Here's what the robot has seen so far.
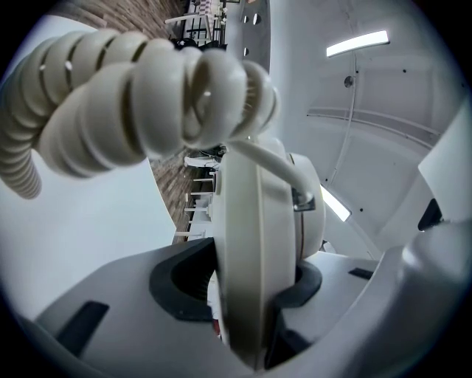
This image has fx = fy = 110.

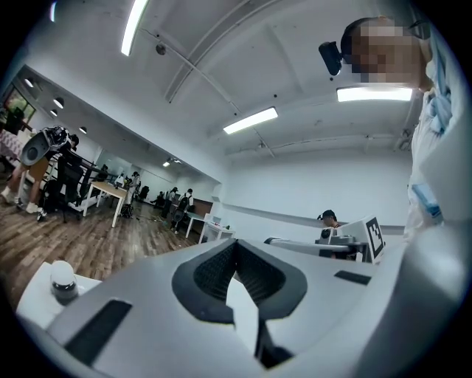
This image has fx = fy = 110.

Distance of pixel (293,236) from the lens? 2.20 m.
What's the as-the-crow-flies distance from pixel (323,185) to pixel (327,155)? 0.77 m.
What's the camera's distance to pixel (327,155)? 2.23 m.
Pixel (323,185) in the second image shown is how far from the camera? 2.12 m.
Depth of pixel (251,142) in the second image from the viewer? 3.35 m.
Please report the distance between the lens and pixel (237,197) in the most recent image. 3.51 m.
